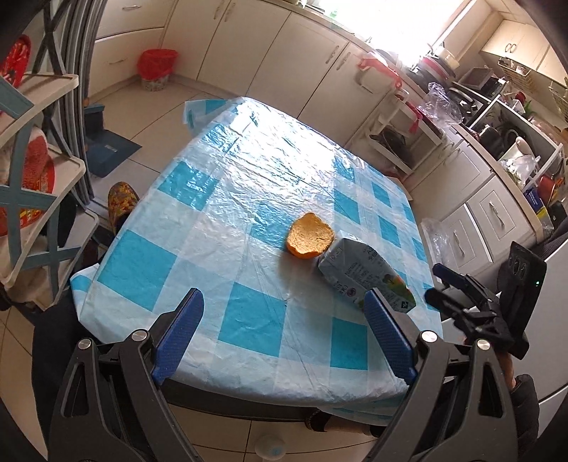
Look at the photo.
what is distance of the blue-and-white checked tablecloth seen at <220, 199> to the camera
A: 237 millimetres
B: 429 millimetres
A
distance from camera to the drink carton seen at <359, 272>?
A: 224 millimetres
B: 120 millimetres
A
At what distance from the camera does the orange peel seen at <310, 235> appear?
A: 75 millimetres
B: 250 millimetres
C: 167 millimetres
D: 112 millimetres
B
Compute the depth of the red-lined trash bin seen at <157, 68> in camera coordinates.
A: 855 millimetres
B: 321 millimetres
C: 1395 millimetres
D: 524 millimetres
A
